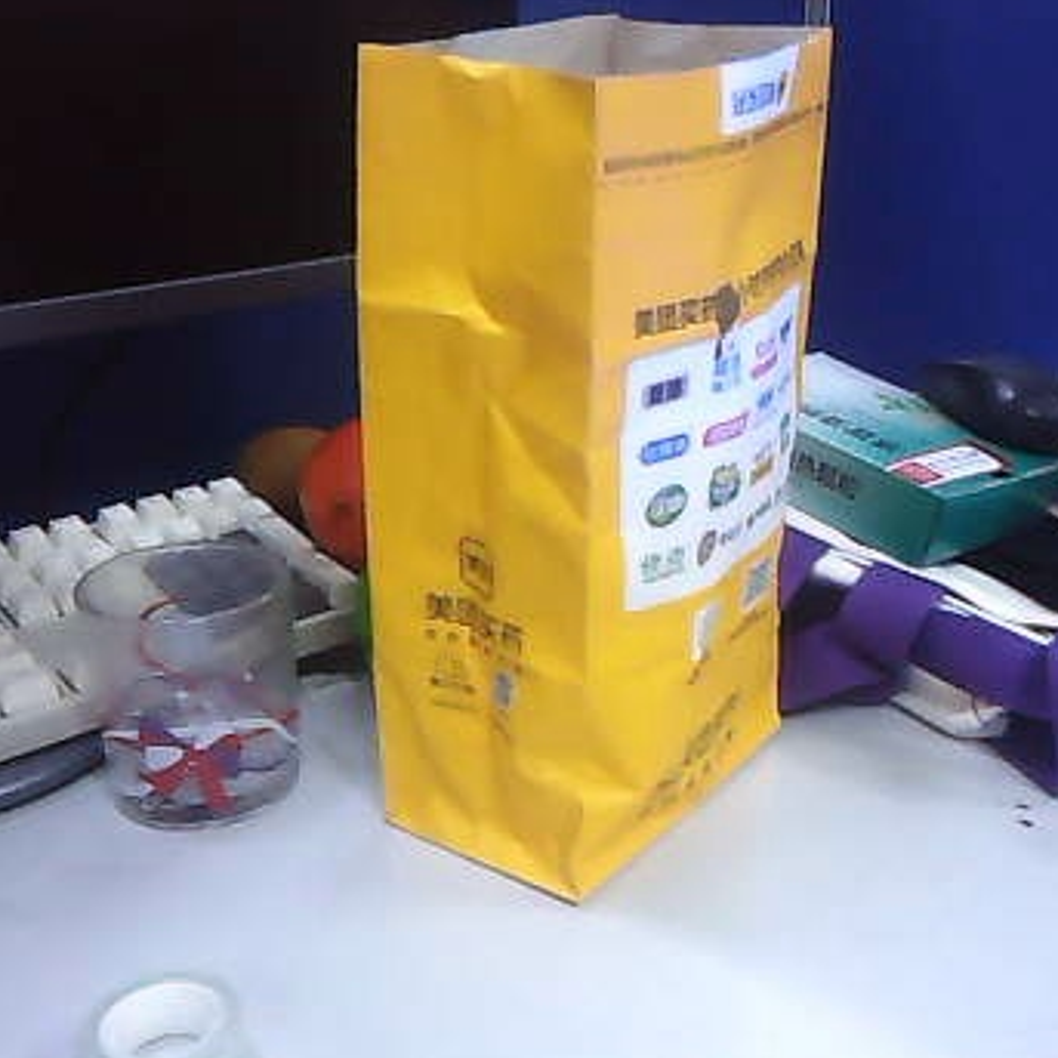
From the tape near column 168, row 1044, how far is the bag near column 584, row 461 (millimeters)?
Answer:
Approximately 218 mm.
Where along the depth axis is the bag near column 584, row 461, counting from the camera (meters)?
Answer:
Approximately 0.418 m.
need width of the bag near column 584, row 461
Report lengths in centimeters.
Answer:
Approximately 14.8 cm.
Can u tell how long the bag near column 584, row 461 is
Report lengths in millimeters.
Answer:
Approximately 319 mm.
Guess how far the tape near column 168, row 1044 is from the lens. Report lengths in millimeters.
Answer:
Approximately 429 mm.
